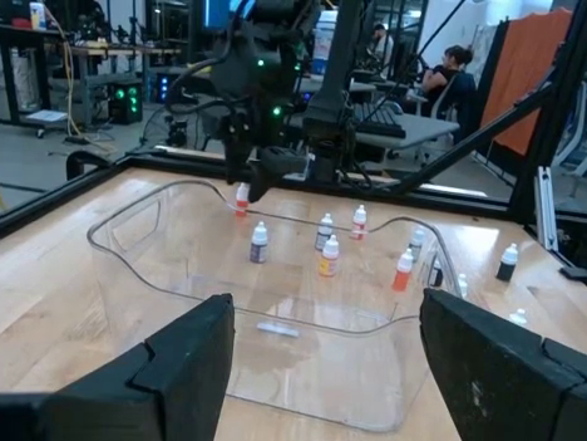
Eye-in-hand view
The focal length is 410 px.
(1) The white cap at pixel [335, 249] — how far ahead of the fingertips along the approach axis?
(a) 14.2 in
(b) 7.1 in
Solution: (a) 14.2 in
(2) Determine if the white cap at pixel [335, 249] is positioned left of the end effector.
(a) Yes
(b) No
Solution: (b) No
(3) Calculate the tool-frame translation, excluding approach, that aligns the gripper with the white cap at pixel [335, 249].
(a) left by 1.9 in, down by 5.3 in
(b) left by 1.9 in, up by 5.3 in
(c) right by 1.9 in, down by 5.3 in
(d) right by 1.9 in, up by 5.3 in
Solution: (c) right by 1.9 in, down by 5.3 in
